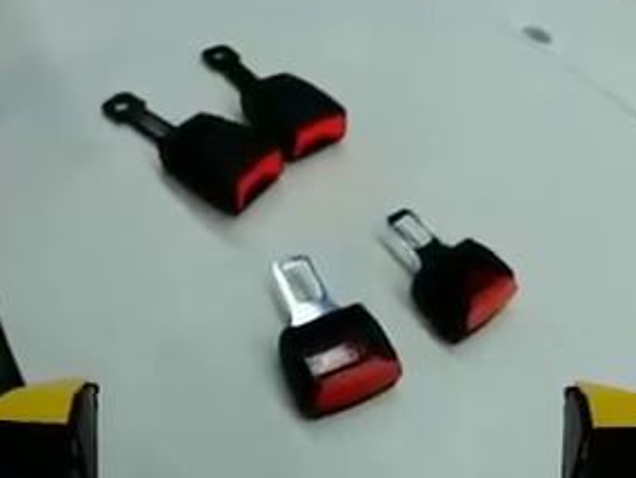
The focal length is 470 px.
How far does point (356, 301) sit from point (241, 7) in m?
0.355

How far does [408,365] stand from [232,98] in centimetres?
24.6

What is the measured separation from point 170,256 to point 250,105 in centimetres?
12.9

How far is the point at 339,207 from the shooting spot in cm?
31.1

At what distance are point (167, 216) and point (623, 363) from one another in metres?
0.315

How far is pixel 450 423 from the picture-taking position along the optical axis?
23.4cm

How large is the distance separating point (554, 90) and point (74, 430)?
1.643 ft

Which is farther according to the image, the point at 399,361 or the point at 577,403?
the point at 399,361

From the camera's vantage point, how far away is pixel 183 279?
0.267 m

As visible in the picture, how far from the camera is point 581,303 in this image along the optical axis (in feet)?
0.935

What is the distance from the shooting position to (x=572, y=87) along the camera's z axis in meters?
0.446

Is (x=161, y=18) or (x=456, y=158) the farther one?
(x=161, y=18)

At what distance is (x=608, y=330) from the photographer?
27.5cm

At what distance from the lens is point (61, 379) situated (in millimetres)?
220

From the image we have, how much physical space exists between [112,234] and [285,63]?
0.737 ft

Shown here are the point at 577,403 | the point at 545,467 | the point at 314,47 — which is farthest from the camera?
the point at 314,47

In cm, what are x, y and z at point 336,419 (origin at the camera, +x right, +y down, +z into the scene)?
(1.0, 9.3, 23.1)

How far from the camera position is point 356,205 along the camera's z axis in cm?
31.4

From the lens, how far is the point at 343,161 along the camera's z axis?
336 millimetres

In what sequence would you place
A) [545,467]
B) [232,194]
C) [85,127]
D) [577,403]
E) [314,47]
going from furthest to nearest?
[314,47]
[85,127]
[232,194]
[545,467]
[577,403]

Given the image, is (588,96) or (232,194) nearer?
(232,194)

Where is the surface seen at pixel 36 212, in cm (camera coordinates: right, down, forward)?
(-18.8, -1.2, 27.7)

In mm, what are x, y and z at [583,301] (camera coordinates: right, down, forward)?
(180, 49, 286)
